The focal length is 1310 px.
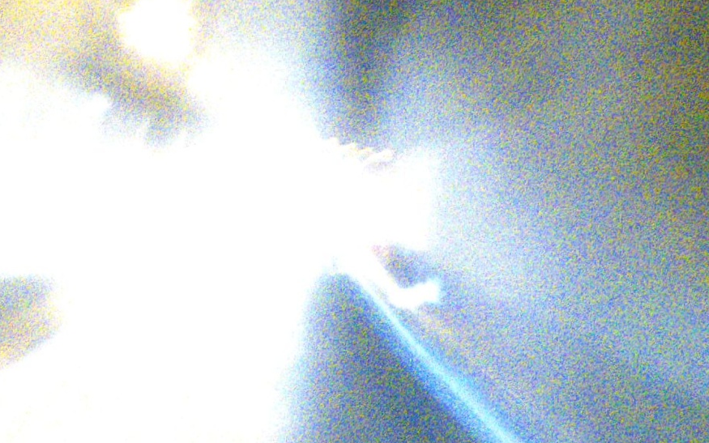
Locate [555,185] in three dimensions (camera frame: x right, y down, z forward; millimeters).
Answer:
(2223, -381, 14683)

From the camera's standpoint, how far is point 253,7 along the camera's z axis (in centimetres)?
2619

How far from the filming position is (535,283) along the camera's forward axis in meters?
15.6

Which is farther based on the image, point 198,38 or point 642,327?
point 198,38

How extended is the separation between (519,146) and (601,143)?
178 inches

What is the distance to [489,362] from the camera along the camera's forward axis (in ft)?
37.7

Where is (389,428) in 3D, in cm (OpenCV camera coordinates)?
(23, 132, 882)

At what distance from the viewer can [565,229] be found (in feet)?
47.9

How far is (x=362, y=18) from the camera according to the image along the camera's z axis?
27.5m

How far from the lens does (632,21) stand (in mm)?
11751

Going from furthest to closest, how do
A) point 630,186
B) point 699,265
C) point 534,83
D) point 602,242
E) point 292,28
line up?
point 292,28 → point 534,83 → point 602,242 → point 630,186 → point 699,265

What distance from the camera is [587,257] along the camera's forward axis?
13.4 meters

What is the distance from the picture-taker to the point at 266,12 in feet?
88.0

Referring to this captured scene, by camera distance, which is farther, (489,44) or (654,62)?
(489,44)

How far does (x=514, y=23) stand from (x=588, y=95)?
3.58 m

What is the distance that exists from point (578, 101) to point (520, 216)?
3.61 meters

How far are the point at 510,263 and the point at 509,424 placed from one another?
871cm

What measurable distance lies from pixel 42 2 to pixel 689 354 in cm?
1828

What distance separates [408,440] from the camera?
26.4 ft

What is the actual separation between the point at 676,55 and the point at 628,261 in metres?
2.34

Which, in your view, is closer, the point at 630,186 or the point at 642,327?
the point at 642,327

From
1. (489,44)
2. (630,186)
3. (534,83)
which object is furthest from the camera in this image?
(489,44)

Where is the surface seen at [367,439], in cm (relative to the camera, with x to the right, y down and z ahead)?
(8, 132, 838)
